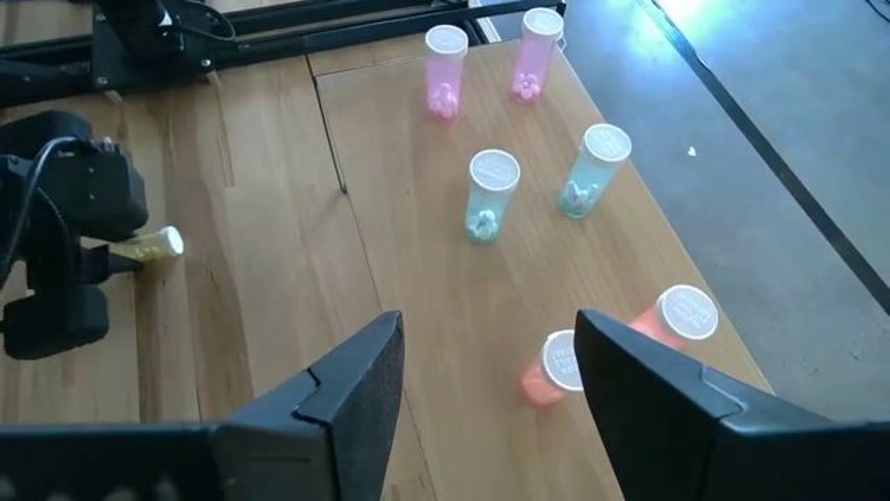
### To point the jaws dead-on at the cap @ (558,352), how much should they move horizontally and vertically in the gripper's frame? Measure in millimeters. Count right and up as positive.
(33, -51)

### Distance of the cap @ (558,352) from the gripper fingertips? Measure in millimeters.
90

